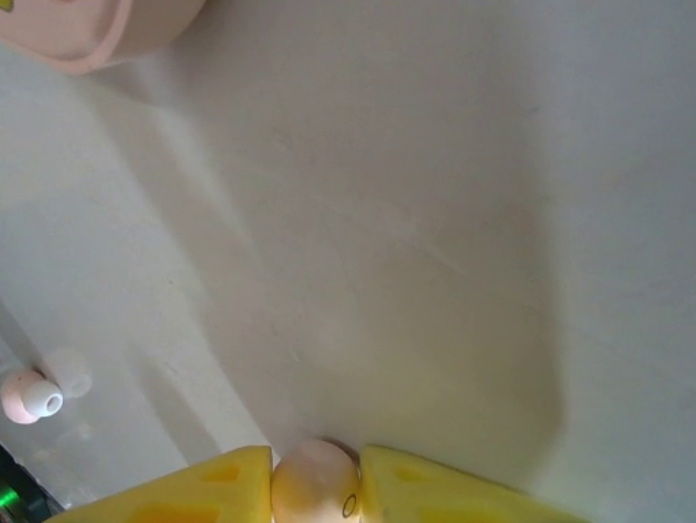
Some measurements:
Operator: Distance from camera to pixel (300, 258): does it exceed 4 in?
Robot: Nope
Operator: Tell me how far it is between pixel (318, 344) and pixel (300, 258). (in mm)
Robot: 15 mm
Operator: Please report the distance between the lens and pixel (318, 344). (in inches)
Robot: 3 in
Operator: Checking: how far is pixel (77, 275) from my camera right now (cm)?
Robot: 13 cm
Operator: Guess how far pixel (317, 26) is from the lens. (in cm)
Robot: 6 cm
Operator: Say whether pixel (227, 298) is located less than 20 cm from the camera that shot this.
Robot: Yep
